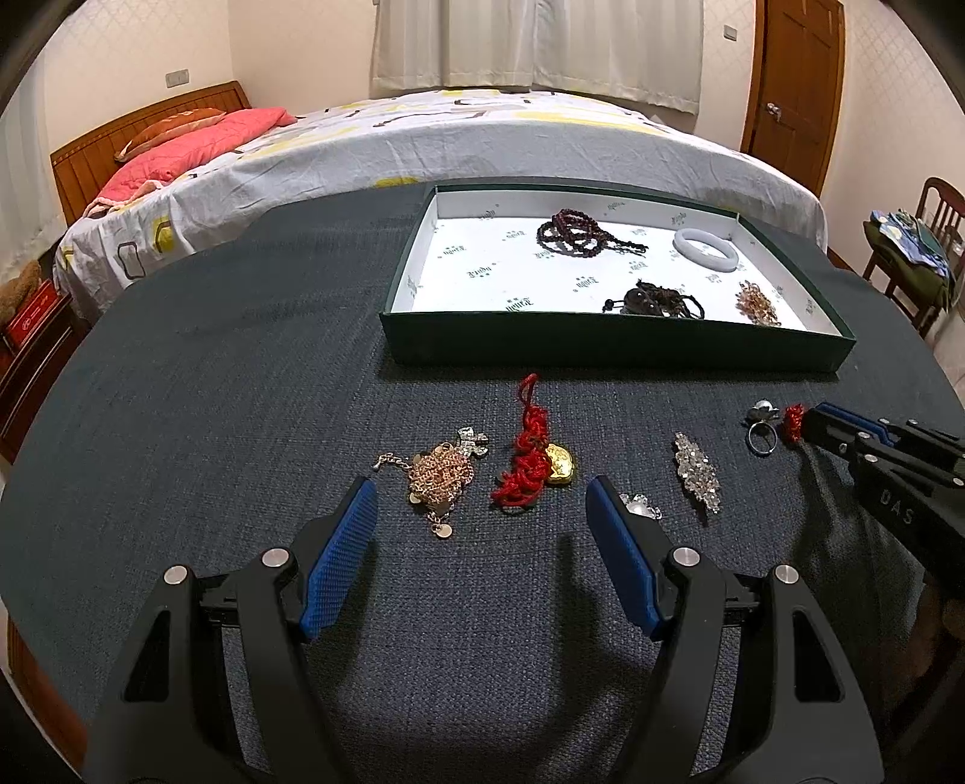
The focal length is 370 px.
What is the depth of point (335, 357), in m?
0.21
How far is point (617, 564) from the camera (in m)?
0.08
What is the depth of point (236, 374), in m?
0.20
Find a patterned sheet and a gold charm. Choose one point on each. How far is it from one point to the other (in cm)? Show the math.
Patterned sheet: pixel (444, 134), depth: about 47.1 cm
Gold charm: pixel (440, 474), depth: about 14.7 cm
Gap across the image: about 42.6 cm
Depth gap = 47.1 - 14.7 = 32.4 cm
Straight-line distance = sqrt(gap across the image^2 + depth gap^2) = sqrt(42.6^2 + 32.4^2) = 53.5 cm
